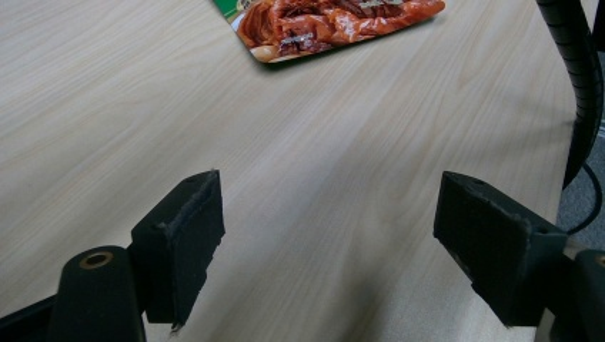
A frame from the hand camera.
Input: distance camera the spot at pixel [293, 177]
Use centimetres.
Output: I'd estimate 16 cm.
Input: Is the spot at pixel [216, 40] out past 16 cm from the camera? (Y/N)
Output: Y
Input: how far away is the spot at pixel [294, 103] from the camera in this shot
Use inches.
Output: Roughly 8 in from the viewpoint.
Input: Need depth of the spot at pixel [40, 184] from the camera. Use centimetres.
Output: Close to 17 cm.
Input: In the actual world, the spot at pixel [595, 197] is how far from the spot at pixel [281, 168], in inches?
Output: I get 44 in.
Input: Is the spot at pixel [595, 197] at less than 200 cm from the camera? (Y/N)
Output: Y
